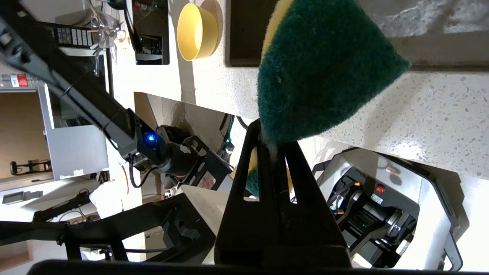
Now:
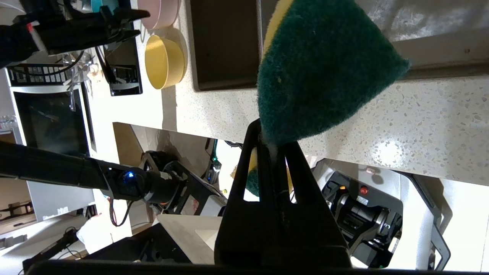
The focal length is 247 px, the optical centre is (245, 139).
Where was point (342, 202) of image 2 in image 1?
[354, 198]
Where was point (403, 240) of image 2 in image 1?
[414, 245]
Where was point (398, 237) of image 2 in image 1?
[408, 240]
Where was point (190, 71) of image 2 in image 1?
[223, 45]
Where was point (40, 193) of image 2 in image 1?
[60, 153]
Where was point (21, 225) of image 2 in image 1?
[38, 182]
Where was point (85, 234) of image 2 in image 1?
[96, 198]
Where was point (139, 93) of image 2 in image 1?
[164, 64]
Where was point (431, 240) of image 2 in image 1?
[444, 248]
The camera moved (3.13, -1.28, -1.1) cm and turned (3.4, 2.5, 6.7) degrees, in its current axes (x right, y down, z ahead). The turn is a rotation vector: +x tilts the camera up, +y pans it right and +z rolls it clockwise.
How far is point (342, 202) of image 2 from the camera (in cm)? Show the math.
Match in image 1: (354, 198)
Lens distortion: small
Corrected for the turn = (354, 198) rotated by (-3.4, -2.5, -6.7) degrees = (350, 200)
Shift in x = 350 − 342 = 8 px, too small to triangulate
Estimated depth ≈ 104.0 cm
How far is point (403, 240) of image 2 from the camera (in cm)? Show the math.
Match in image 1: (414, 245)
Lens distortion: small
Corrected for the turn = (414, 245) rotated by (-3.4, -2.5, -6.7) degrees = (414, 239)
Shift in x = 414 − 403 = 11 px
Pixels from centre = 414 − 245 = 169 px
Depth = (focal length × move right − pixels from centre × move ahead) ÷ shift = (247 × 3.13 − 169 × (-1.1)) ÷ 11 = (773.11 − (-185.9)) ÷ 11 = 959.01 ÷ 11 = 87.2 cm
